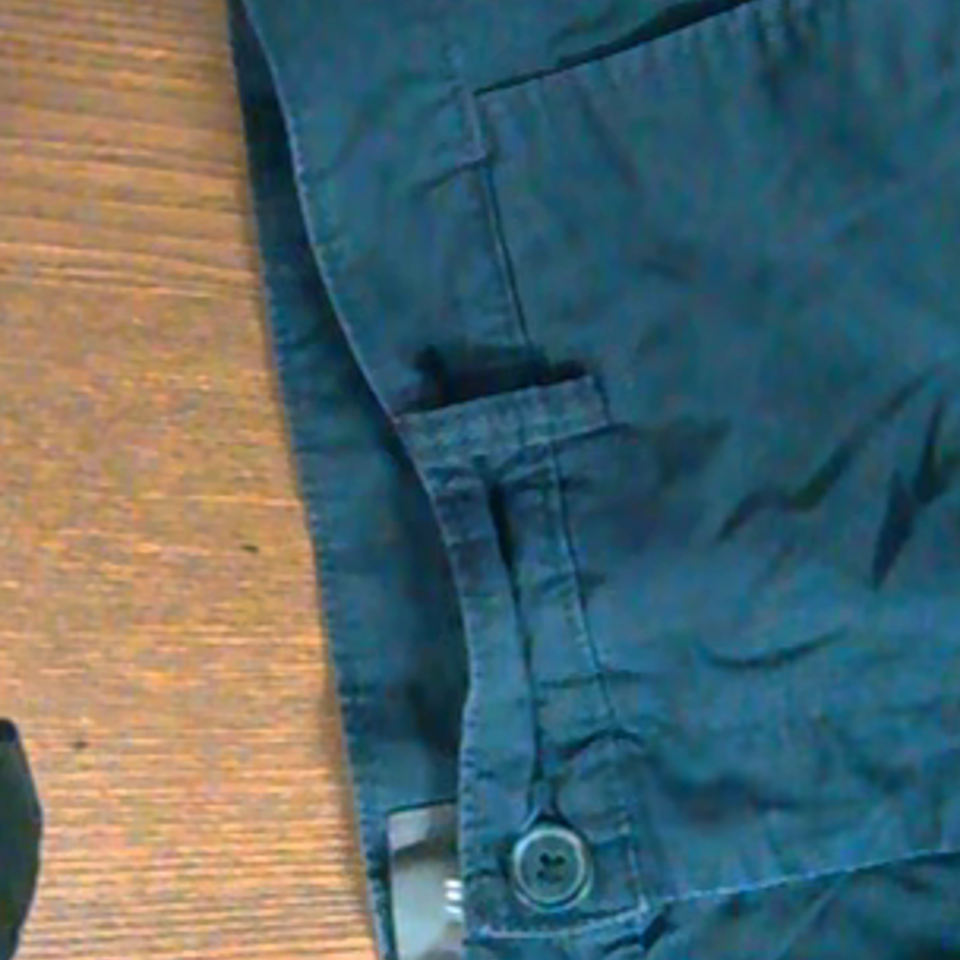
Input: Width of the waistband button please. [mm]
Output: 18mm.
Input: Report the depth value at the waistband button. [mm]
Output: 223mm.
